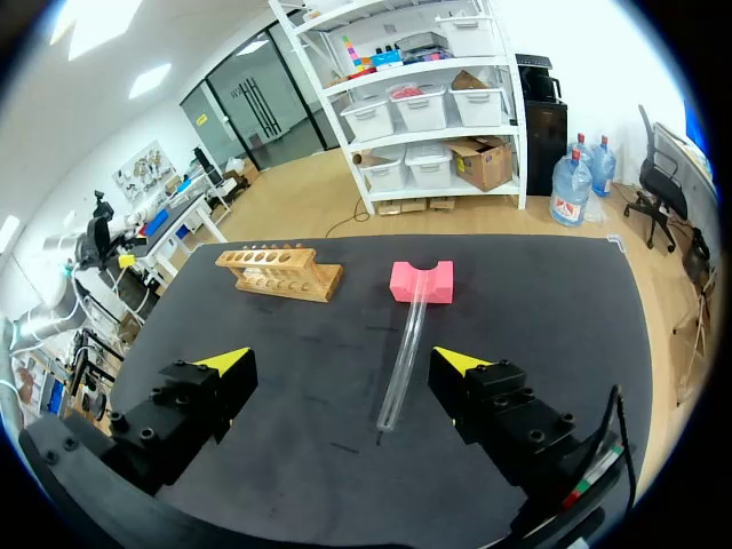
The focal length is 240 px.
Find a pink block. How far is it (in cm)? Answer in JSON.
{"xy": [403, 285], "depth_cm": 30.4}
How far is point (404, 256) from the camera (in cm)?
38.6
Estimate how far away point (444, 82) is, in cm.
121.7
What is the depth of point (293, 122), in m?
3.183
